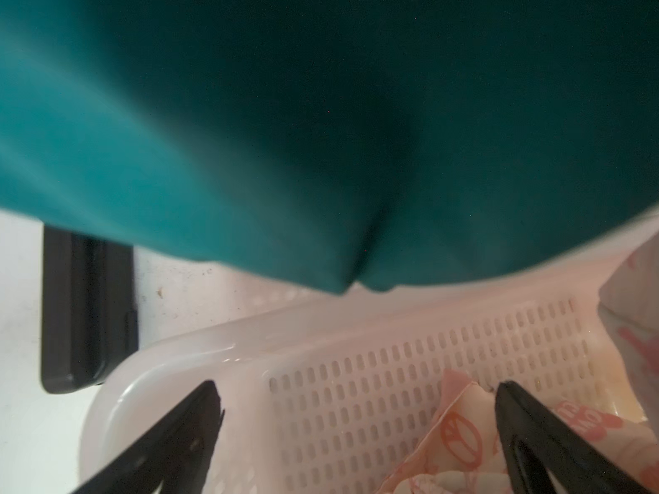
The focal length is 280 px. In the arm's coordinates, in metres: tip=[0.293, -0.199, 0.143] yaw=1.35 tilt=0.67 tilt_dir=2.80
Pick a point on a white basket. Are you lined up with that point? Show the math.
White basket: at (326, 372)
Where the gripper would land if lowered straight down: (340, 343)
Error right in the image ≈ -0.011 m
Error up in the image ≈ -0.021 m
Image right, in the arm's axes = (cos(yaw), sin(yaw)) = (cos(1.35), sin(1.35)) = (0.219, 0.976)
Image up, in the arm's axes = (-sin(yaw), cos(yaw)) = (-0.976, 0.219)
Move = error right × image right + error up × image up = -0.011 × (0.219, 0.976) + (-0.021) × (-0.976, 0.219) = (0.018, -0.015) m
Goal = tip + move = (0.293, -0.199) + (0.018, -0.015) = (0.311, -0.214) m
Length of the move = √(0.018² + (-0.015)²) = 0.023 m
Lined up (within 0.02 m)? 0.023 ≥ 0.02, so no
